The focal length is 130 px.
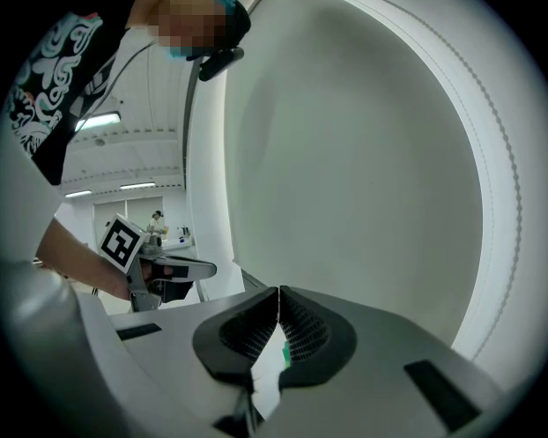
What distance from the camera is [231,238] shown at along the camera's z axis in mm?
668

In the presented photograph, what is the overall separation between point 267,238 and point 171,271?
262 millimetres

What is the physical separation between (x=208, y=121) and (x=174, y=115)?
6.579 ft

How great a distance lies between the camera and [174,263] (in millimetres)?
161

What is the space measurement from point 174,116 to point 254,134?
8.137 ft

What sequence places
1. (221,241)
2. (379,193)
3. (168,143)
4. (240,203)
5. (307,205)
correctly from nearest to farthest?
(379,193), (307,205), (240,203), (221,241), (168,143)

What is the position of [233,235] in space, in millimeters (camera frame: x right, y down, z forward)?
(-195, 82, 629)

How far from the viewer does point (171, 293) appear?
17.0 centimetres

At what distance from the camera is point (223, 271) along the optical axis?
65.5cm

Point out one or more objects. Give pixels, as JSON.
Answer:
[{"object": "bottle", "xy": [285, 353]}]

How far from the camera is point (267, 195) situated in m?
0.355

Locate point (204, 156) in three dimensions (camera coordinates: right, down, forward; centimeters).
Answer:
(-35.2, -31.8, 59.7)

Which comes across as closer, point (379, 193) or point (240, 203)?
point (379, 193)

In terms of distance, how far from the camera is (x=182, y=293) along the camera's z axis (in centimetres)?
18.5

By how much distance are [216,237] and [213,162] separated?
0.383 m

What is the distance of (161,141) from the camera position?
1.866m

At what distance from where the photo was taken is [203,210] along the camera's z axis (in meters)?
0.604
